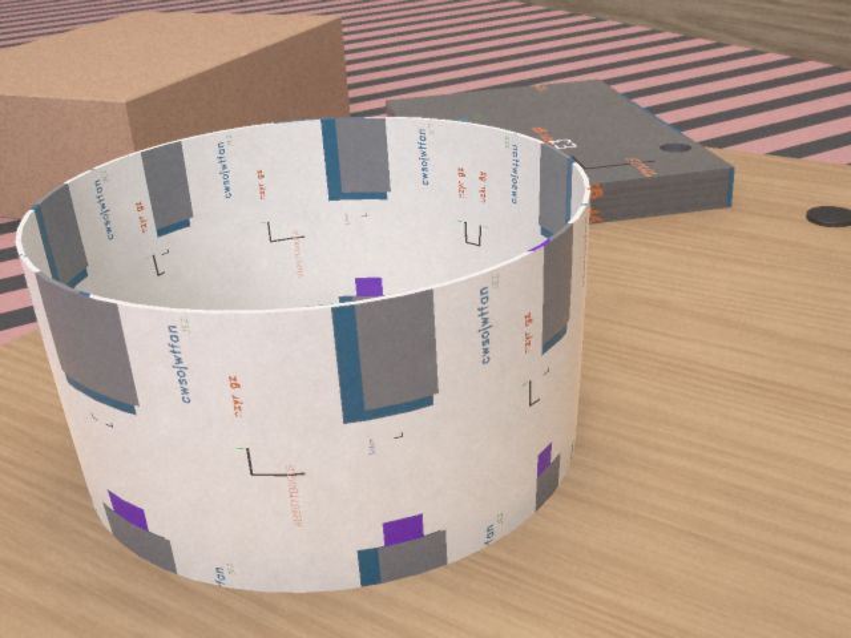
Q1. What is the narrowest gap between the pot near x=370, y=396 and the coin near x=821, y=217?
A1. Approx. 15cm.

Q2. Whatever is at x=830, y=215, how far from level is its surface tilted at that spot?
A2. Approx. 1°.

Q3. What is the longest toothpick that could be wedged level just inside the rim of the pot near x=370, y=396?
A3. Approx. 13cm.

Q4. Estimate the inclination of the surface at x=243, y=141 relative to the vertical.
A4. Approx. 1°.

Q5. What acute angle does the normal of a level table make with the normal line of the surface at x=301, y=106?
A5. Approx. 90°.

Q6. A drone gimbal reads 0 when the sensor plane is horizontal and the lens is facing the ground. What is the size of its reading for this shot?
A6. Approx. 64°.

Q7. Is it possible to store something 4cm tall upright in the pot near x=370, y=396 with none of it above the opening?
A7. Yes.

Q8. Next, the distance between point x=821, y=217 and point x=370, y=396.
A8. Approx. 25cm.

